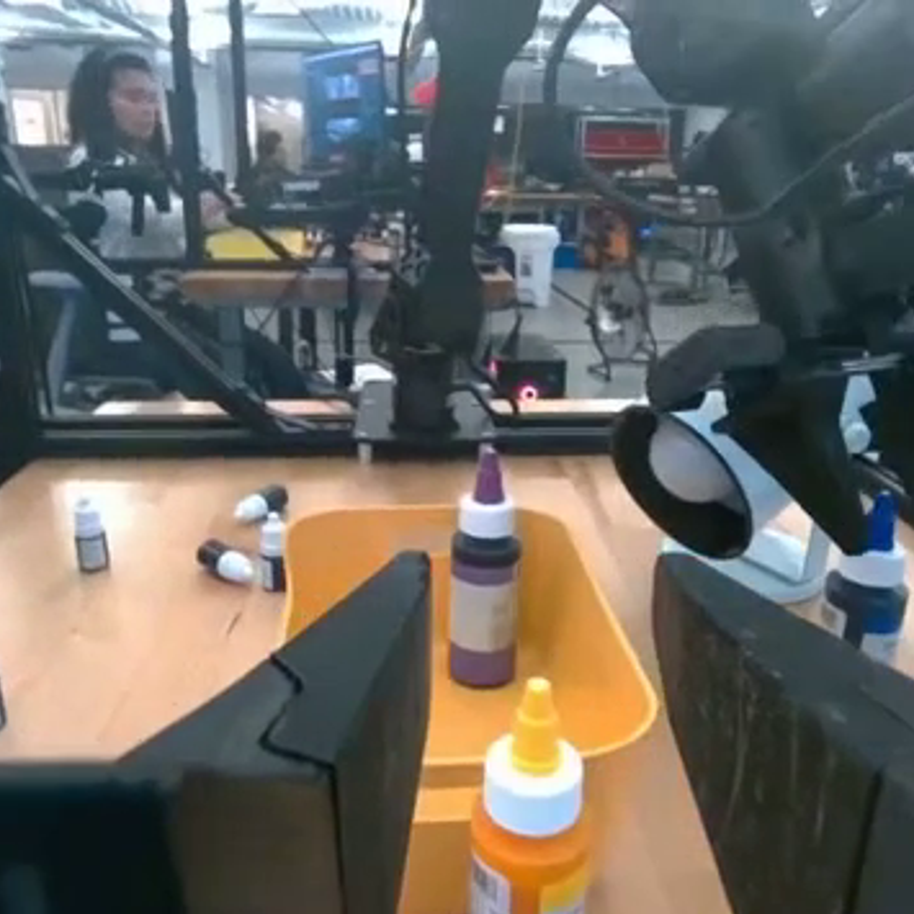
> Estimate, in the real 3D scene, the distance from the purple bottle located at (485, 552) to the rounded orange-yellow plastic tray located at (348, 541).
About 8.1 centimetres.
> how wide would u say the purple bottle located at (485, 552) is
About 3.3 centimetres.
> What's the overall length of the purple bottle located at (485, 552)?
About 12.2 centimetres.
